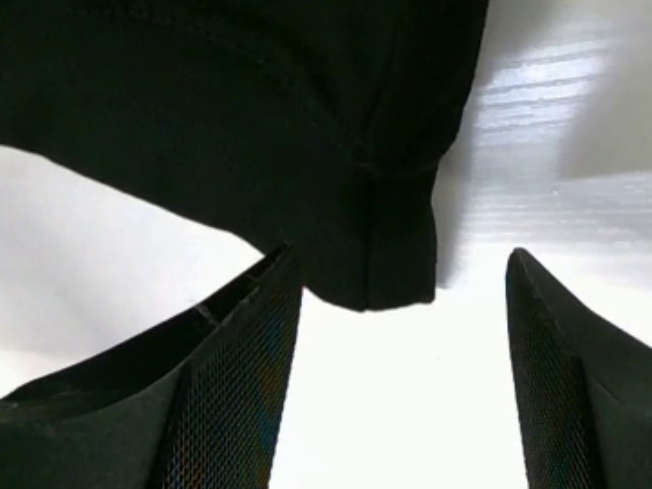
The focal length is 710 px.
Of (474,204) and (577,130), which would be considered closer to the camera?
(577,130)

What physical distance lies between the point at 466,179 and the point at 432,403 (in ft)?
0.32

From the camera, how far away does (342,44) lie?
144 mm

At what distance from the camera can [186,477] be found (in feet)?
0.29

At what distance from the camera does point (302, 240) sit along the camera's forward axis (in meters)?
0.19

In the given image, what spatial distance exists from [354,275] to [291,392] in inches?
4.04

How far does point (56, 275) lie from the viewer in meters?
0.30

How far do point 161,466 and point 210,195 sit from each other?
128 mm

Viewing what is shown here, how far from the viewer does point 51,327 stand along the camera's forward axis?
1.098ft

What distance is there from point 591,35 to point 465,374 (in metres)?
0.12

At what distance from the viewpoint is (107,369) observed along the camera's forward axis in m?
0.09

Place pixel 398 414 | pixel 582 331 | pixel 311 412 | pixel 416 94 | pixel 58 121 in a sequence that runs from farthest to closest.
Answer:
pixel 311 412, pixel 398 414, pixel 58 121, pixel 416 94, pixel 582 331

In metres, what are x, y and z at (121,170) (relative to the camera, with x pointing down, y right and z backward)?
(-0.022, -0.058, -0.212)

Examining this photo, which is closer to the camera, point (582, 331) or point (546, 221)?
point (582, 331)

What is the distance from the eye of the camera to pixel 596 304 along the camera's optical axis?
171 mm

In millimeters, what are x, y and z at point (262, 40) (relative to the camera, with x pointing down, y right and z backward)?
(-45, -14, -157)

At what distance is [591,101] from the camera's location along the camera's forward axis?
135 mm

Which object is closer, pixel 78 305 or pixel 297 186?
pixel 297 186

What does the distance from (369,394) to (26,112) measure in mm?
140

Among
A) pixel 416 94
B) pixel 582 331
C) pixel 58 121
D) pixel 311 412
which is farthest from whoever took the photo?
pixel 311 412

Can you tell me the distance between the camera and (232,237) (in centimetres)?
22.5

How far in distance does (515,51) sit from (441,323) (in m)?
0.09

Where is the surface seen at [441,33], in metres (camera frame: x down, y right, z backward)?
(-0.039, 0.021, -0.127)
